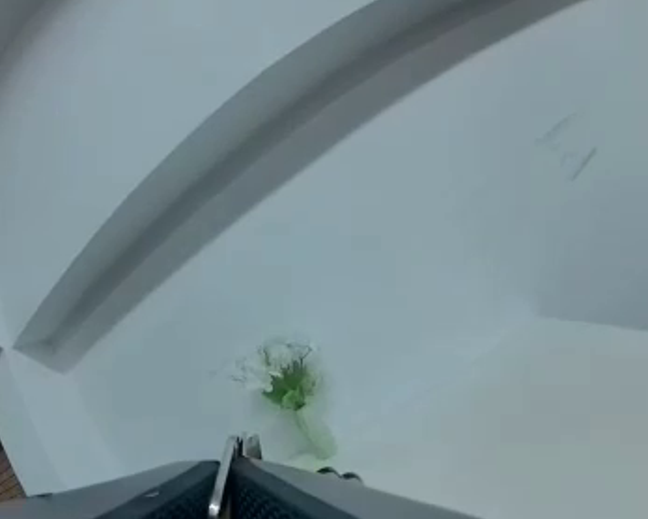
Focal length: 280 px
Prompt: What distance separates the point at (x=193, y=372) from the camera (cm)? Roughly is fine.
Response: Around 65 centimeters.

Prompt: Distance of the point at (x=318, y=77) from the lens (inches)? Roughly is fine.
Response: Close to 28 inches.

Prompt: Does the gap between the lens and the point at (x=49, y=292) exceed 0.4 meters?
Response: Yes

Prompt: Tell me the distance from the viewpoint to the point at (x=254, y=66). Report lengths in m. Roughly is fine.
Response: It's 0.57 meters away.

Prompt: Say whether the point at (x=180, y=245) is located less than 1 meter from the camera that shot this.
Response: Yes

